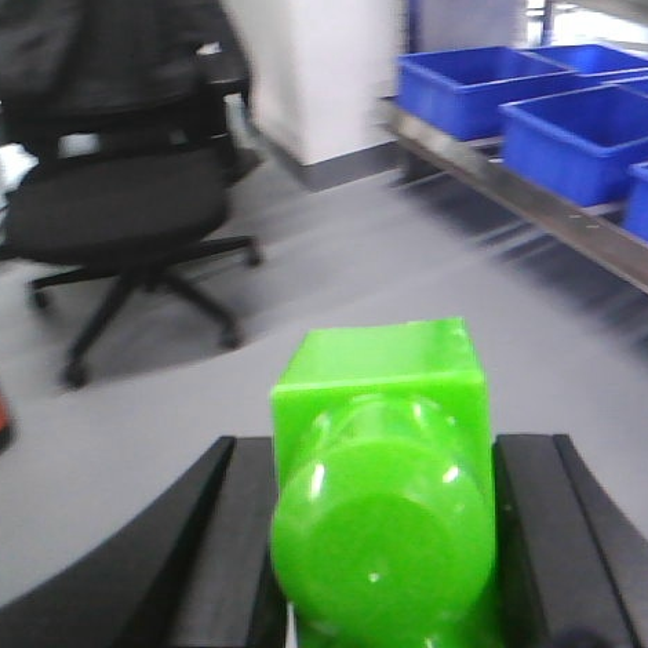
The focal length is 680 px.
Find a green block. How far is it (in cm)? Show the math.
Position in the image: (385, 524)
Endpoints: (281, 485), (493, 482)
Span in the image = √((493 − 281)² + (485 − 482)²) = 212 px
Real span ≈ 2.7 cm
Depth = focal length × real span ÷ span in the image = 680 × 2.7 ÷ 212 = 8.7 cm
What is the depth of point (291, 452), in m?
0.10
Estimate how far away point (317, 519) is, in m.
0.08
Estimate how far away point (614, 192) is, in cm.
160.8
